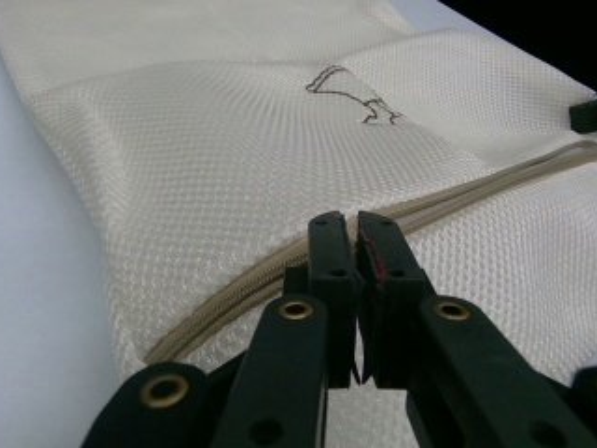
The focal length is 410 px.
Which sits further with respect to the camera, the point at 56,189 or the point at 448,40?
the point at 448,40

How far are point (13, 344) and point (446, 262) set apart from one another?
0.582 feet

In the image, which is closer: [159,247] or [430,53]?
[159,247]

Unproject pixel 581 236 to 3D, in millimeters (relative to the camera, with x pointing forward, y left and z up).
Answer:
(207, -148, -6)

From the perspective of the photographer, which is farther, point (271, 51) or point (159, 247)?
point (271, 51)

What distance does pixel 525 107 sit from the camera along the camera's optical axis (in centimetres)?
32.2

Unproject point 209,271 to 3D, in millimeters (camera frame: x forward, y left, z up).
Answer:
(135, 29, -16)

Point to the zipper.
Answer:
(474, 183)

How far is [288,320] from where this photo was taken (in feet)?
0.23

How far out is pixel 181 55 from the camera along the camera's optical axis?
0.34 metres

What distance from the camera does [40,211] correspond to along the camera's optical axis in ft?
0.68

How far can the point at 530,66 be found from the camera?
325 millimetres

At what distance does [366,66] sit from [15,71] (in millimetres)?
258

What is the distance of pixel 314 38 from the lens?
41.3 cm

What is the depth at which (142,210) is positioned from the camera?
17.6cm

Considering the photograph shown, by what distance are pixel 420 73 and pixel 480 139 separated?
7.7cm

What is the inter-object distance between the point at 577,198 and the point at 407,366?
0.677ft

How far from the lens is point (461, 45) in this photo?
0.35 metres
